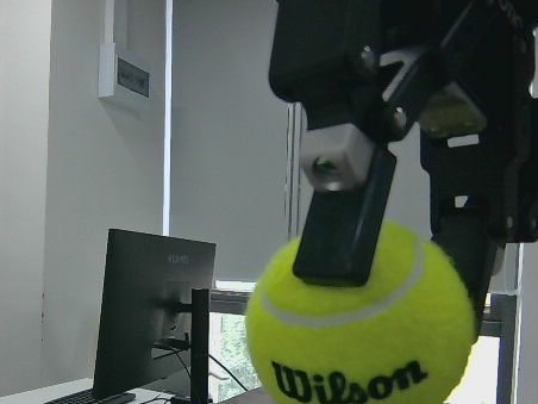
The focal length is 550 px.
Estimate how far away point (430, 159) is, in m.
0.221
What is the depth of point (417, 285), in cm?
15.1
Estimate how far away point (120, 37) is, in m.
2.592
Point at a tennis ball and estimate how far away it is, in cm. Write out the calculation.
Location: (362, 361)
Opposite edges: (250, 355), (471, 311)
Span in pixels = sqrt((471 - 250)**2 + (355 - 311)**2) = 225 px
True span ~ 6.6 cm
Depth = focal length * true span / span in pixels = 550 * 6.6 / 225 = 16.1 cm
